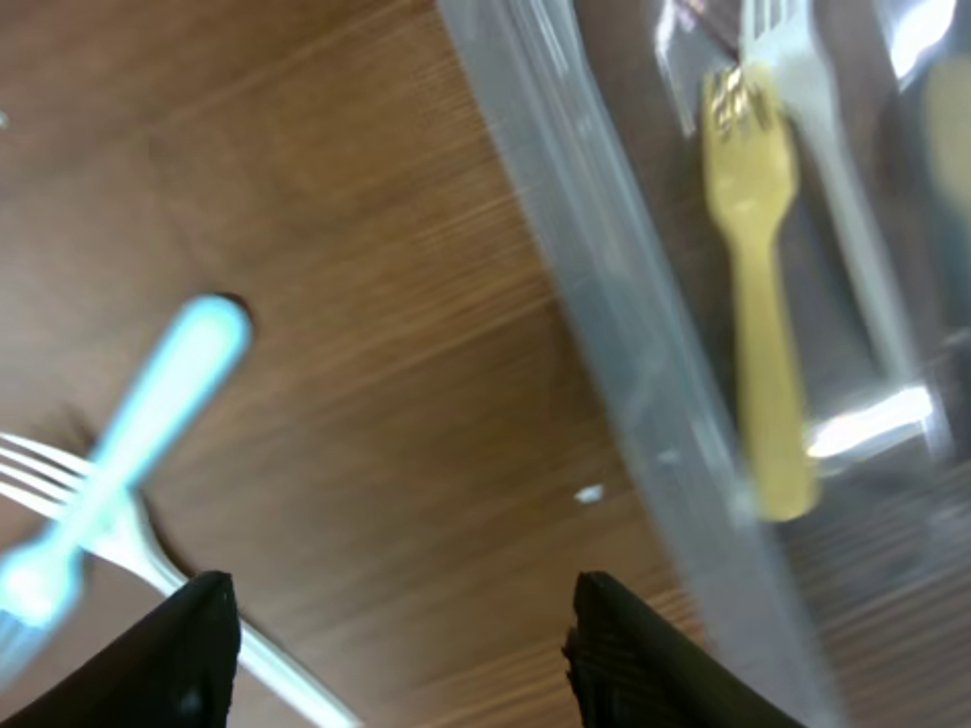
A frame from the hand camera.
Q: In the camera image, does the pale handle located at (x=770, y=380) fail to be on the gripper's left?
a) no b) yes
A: b
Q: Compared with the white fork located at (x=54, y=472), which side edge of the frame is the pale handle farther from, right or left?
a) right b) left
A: b
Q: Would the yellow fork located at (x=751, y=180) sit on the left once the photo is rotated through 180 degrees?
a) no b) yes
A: b
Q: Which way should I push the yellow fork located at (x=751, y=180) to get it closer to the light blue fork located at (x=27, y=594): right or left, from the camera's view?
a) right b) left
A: b
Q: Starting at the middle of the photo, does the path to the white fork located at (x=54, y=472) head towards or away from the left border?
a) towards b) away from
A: a
